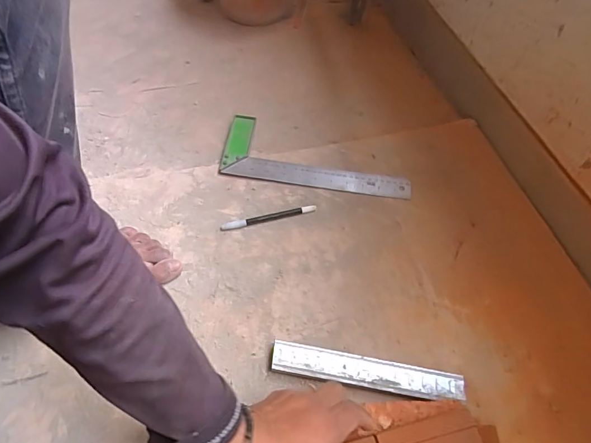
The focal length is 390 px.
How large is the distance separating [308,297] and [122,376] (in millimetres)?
298

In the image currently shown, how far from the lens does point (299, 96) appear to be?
75.2cm

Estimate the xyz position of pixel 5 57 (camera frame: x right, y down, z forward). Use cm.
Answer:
(-19.4, -11.0, 24.8)

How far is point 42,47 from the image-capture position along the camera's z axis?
268 mm

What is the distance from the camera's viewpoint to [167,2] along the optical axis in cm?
88.1

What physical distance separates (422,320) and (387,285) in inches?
2.44

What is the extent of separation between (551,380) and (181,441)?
1.454ft

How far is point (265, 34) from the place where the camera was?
836 mm

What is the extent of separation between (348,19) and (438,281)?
0.626 metres

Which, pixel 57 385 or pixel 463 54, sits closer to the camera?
pixel 57 385

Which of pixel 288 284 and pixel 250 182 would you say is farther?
pixel 250 182

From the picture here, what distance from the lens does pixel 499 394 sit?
1.568 feet

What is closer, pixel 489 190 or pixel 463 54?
pixel 489 190

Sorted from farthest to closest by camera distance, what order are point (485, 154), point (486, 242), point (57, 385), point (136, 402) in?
point (485, 154) > point (486, 242) > point (57, 385) > point (136, 402)

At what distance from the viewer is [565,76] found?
525mm

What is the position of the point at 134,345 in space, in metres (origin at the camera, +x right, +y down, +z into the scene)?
(-0.112, 0.086, 0.263)

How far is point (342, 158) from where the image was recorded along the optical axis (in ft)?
2.132

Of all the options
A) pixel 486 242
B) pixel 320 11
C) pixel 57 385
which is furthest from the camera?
pixel 320 11

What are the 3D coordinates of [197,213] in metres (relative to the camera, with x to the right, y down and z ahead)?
(-0.149, -0.011, 0.580)

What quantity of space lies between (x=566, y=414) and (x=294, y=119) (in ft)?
1.850

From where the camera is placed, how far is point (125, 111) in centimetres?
68.0

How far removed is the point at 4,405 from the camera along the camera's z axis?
1.409ft

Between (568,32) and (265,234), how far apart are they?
1.530 ft
